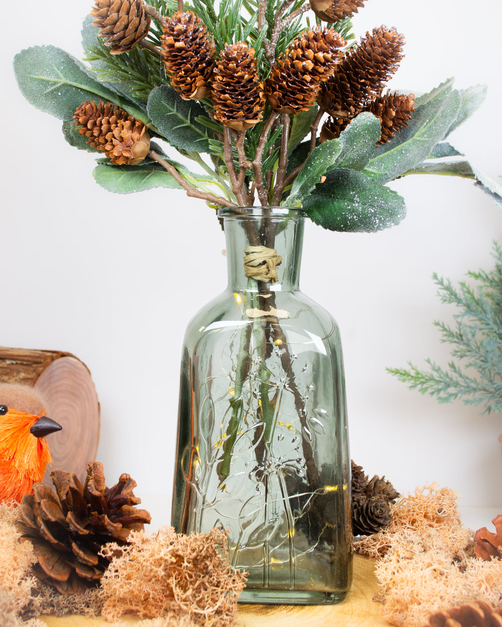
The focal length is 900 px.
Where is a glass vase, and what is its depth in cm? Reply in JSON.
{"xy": [266, 421], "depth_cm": 43.5}
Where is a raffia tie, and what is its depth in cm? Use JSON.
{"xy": [261, 263], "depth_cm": 43.9}
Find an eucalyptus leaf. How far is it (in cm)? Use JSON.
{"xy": [60, 82], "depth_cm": 44.6}
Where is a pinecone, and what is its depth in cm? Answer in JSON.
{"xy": [78, 525], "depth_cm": 43.4}
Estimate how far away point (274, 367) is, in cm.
43.6
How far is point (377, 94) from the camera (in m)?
0.439
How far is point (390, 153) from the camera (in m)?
0.444
